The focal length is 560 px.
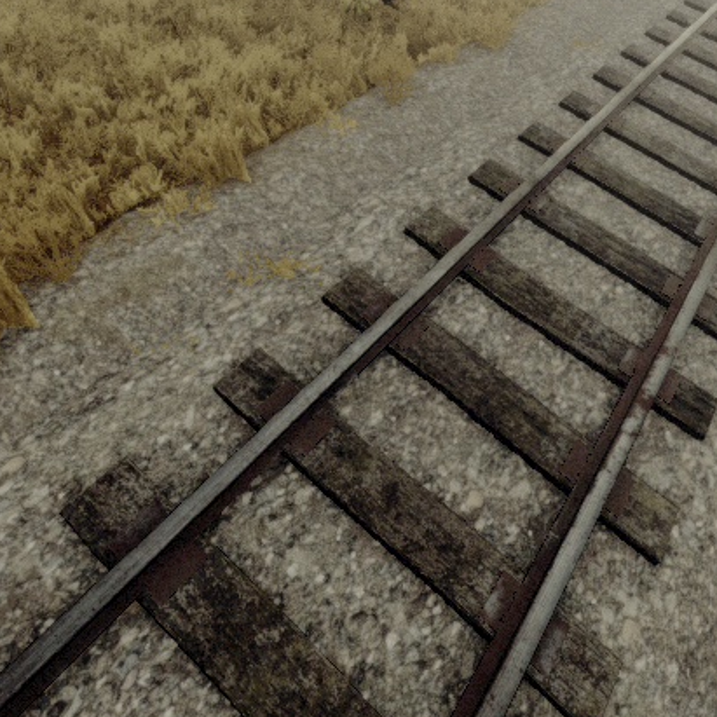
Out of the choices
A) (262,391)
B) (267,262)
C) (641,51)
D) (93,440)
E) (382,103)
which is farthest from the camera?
(641,51)

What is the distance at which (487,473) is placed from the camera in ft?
11.4

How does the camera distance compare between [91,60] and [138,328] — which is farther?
[91,60]

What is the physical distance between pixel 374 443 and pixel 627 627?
1583 millimetres

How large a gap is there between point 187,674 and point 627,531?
245 cm

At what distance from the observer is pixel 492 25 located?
6597 millimetres

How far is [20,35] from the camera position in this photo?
4.93m

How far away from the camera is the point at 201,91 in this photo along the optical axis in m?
5.29

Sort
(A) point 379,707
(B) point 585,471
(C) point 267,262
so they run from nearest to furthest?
(A) point 379,707 < (B) point 585,471 < (C) point 267,262

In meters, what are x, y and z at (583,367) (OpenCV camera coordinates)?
(1.58, 0.03, 4.10)

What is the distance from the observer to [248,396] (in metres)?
3.27

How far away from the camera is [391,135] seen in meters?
5.35

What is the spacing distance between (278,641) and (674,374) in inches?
127

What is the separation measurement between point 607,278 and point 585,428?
153cm

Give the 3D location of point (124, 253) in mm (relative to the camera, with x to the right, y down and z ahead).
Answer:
(-1722, -780, 3926)

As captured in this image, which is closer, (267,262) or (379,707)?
(379,707)

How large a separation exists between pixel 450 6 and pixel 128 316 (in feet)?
22.6

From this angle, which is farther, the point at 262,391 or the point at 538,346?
the point at 538,346

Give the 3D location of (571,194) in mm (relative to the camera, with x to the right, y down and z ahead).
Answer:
(1981, -1565, 5226)

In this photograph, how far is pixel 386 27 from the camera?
7.18 m

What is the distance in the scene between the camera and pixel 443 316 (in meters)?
4.04

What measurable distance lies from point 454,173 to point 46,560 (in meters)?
4.24

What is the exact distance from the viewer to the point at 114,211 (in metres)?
4.35
